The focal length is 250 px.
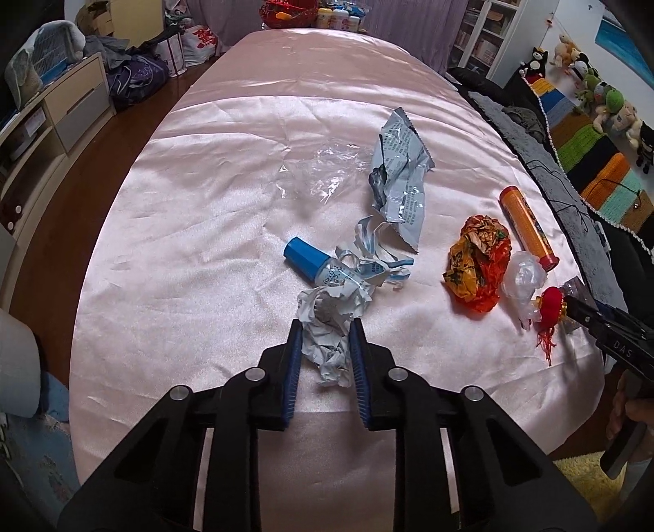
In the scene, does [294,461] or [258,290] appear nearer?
[294,461]

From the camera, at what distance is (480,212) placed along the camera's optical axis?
21.1 centimetres

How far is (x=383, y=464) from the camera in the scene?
0.103 metres

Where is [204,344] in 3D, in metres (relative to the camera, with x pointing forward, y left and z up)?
(0.123, 0.069, -0.045)

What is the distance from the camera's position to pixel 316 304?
0.122m

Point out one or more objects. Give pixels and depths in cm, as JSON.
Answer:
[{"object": "pink table", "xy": [204, 229], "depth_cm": 15.8}, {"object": "crumpled paper ball", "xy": [329, 323], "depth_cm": 12.4}]

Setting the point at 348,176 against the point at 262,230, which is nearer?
the point at 262,230

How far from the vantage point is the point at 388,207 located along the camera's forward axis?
163mm

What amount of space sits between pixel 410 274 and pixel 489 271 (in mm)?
55

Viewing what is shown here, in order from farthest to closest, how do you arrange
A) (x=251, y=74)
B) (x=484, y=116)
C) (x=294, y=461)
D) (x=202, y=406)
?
(x=484, y=116)
(x=251, y=74)
(x=294, y=461)
(x=202, y=406)

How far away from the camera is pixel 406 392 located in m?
0.067

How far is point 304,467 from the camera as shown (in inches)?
3.89

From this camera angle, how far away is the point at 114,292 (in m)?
0.124

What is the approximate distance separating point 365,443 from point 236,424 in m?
0.090

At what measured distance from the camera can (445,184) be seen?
0.726 feet

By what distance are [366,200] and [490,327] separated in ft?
0.449

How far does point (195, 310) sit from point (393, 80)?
0.470m

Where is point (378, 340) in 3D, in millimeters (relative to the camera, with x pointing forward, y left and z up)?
(140, -29, -44)
